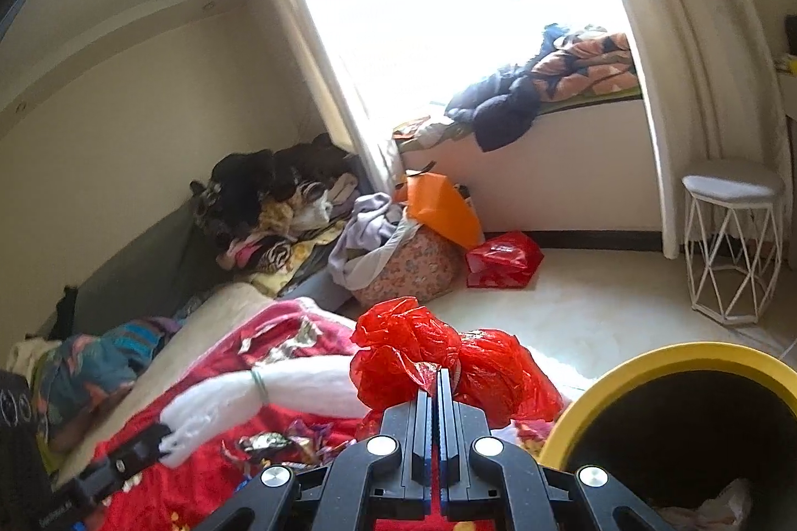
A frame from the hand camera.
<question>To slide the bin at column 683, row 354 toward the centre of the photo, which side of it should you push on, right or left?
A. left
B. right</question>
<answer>B</answer>
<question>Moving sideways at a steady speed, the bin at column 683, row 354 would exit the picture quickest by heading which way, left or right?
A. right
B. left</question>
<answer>A</answer>
